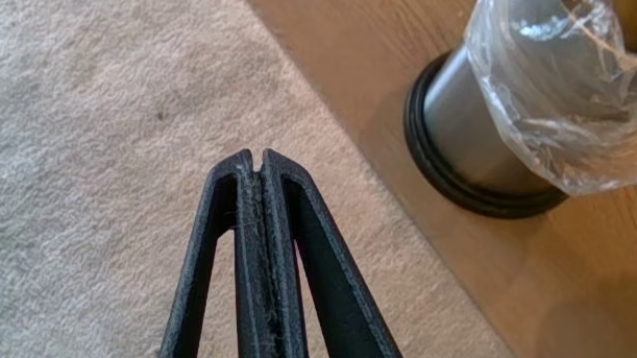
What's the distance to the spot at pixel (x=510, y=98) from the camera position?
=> about 65.5 centimeters
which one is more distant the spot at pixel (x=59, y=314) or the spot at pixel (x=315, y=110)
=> the spot at pixel (x=315, y=110)
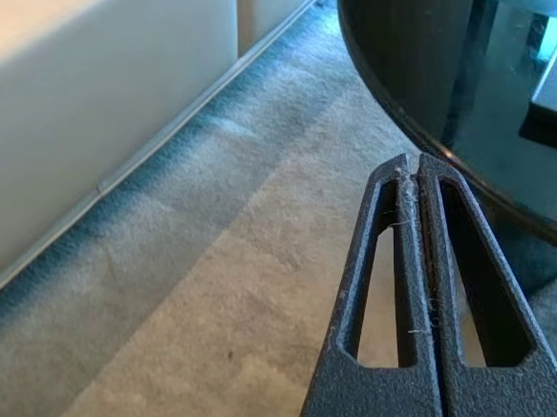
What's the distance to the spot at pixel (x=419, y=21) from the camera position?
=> about 70.4 centimeters
